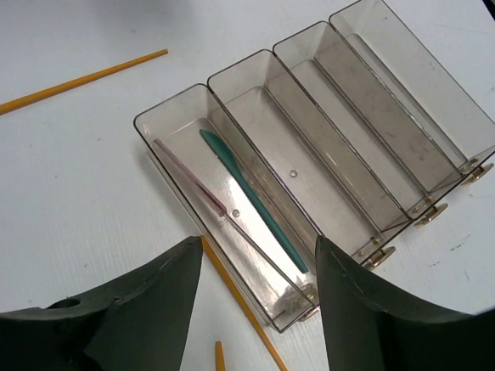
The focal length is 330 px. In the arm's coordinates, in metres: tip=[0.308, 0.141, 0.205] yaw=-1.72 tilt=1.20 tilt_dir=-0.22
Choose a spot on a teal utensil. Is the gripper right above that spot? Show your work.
Teal utensil: at (219, 148)
Where the gripper would land: (232, 283)
Gap right in the image: about -0.020 m
Gap up in the image: about 0.143 m
Image right, in the arm's axes = (cos(yaw), sin(yaw)) = (cos(-1.72), sin(-1.72)) = (-0.149, -0.989)
Image up, in the arm's axes = (-sin(yaw), cos(yaw)) = (0.989, -0.149)
Move = gap right * image right + gap up * image up = -0.020 * (-0.149, -0.989) + 0.143 * (0.989, -0.149) = (0.144, -0.002) m
Goal = tip + move = (0.308, 0.141) + (0.144, -0.002) = (0.452, 0.139) m
Distance to move = sqrt(0.144^2 + (-0.002)^2) = 0.144 m
Lined up (within 0.02 m)? 0.144 >= 0.02, so no
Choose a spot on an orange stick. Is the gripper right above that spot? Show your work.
Orange stick: at (29, 99)
Where the gripper would land: (232, 283)
Gap right in the image: about -0.221 m
Gap up in the image: about 0.183 m
Image right, in the arm's axes = (cos(yaw), sin(yaw)) = (cos(-1.72), sin(-1.72)) = (-0.149, -0.989)
Image up, in the arm's axes = (-sin(yaw), cos(yaw)) = (0.989, -0.149)
Move = gap right * image right + gap up * image up = -0.221 * (-0.149, -0.989) + 0.183 * (0.989, -0.149) = (0.214, 0.191) m
Goal = tip + move = (0.308, 0.141) + (0.214, 0.191) = (0.522, 0.332) m
Distance to move = sqrt(0.214^2 + 0.191^2) = 0.287 m
Lined up (within 0.02 m)? 0.287 >= 0.02, so no
